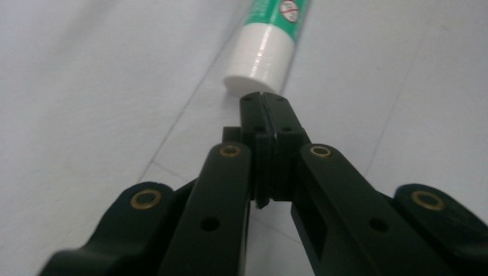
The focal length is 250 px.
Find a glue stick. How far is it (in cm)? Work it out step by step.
Pixel: (268, 36)
Edges: (240, 37), (292, 54)
Span in pixels = sqrt((292 - 240)**2 + (54 - 37)**2) = 55 px
Real span ~ 2.7 cm
Depth = focal length * real span / span in pixels = 250 * 2.7 / 55 = 12.3 cm
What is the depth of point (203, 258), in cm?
4.5
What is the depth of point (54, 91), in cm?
11.4
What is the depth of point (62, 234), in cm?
10.4
